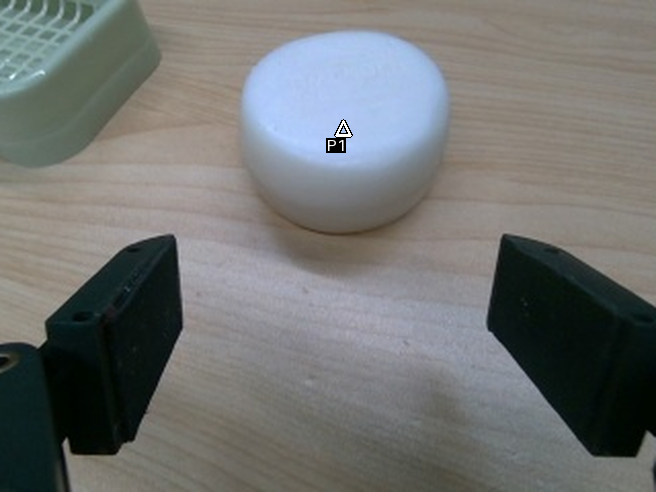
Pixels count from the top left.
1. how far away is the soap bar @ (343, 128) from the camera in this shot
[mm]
124
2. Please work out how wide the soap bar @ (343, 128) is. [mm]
59
